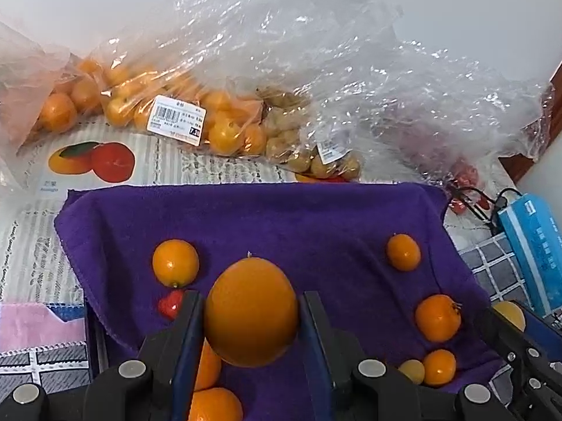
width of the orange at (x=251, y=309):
3.3 cm
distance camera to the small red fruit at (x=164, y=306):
23.0 cm
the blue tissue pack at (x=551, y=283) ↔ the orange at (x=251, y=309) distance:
43.4 cm
